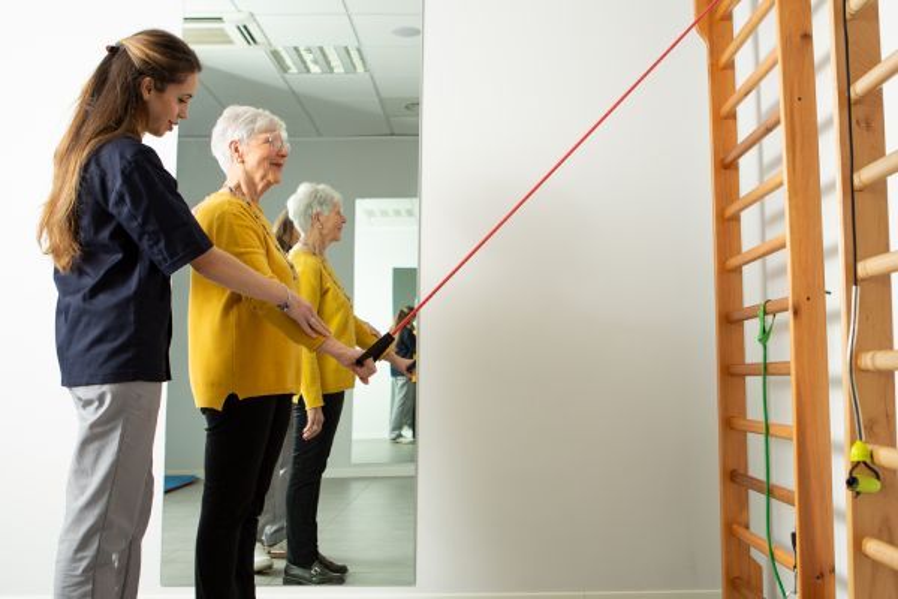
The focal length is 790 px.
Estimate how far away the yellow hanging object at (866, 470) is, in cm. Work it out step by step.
Edge pixels: (858, 439), (864, 494)
Real size ≈ 9.1 cm
Size in pixels = √((864 - 858)² + (494 - 439)²) = 55 px
Distance from the camera = focal length × real size / size in pixels = 790 × 9.1 / 55 = 130.7 cm
